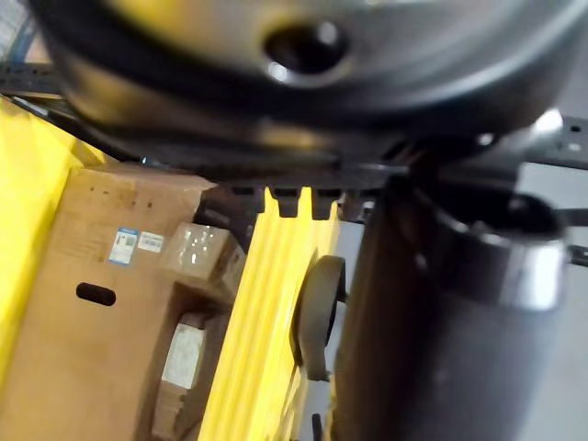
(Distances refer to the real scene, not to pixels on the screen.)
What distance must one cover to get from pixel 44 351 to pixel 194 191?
16.79 inches

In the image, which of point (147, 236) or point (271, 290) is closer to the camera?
point (271, 290)

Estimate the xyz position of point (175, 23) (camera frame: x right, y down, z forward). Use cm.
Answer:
(-1.8, -2.9, 3.7)

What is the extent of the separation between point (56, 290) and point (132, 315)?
171 mm

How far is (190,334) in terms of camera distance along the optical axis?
50.7cm

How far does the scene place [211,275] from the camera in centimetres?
44.1

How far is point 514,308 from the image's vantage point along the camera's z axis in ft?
0.136

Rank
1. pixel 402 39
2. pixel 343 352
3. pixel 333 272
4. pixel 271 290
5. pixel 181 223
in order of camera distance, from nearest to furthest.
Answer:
pixel 402 39 < pixel 343 352 < pixel 271 290 < pixel 333 272 < pixel 181 223

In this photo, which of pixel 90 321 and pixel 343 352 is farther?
pixel 90 321

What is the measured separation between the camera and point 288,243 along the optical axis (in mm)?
277

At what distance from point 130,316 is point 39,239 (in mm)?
249

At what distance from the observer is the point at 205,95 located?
4.3cm

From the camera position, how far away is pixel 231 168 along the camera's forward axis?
0.209 ft

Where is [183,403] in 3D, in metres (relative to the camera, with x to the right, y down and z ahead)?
(-0.217, 0.298, 0.491)

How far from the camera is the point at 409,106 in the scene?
4.2cm

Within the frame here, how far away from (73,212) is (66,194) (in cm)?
4.1

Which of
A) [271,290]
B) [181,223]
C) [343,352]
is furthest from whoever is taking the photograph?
[181,223]

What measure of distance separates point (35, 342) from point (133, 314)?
0.223 meters

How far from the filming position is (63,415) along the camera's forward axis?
513 millimetres

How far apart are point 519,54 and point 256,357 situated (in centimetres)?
27.8

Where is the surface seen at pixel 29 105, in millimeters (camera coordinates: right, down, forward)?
(-468, -224, 456)

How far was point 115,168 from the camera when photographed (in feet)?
1.797

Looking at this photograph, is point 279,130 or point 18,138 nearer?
point 279,130
